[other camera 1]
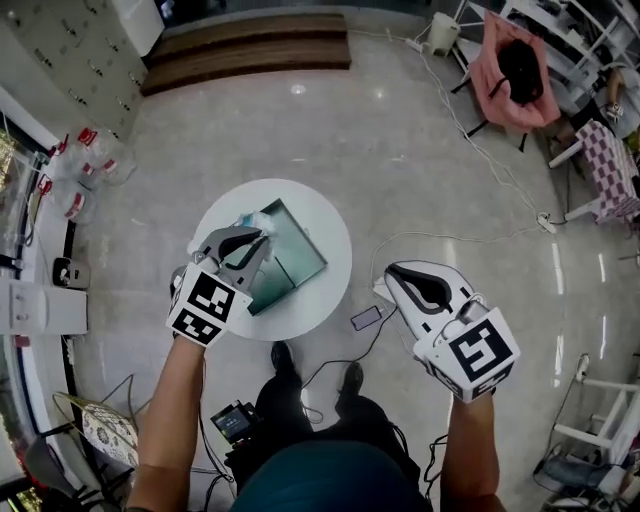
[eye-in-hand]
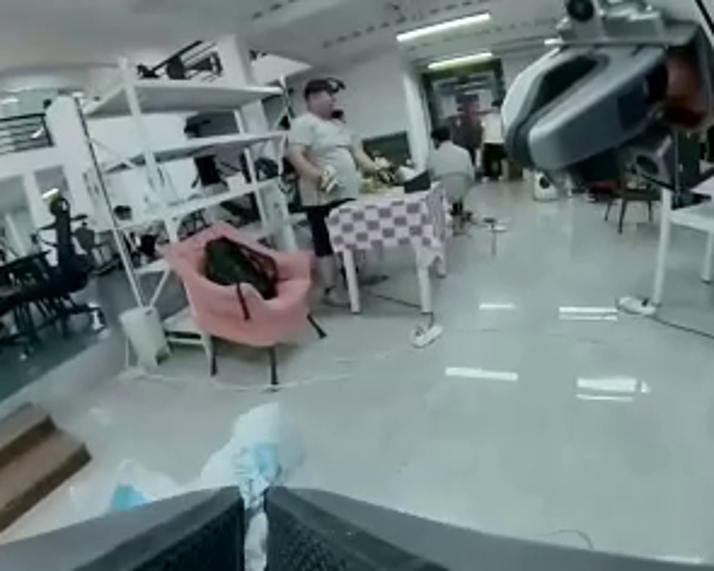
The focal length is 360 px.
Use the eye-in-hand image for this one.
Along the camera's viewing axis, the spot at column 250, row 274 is 3.65 m out.
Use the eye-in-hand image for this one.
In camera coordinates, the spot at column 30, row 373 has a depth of 2.92 m.
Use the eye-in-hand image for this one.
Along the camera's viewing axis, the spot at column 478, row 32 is 10.64 m out.
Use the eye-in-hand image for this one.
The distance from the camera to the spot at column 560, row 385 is 2.80 m.
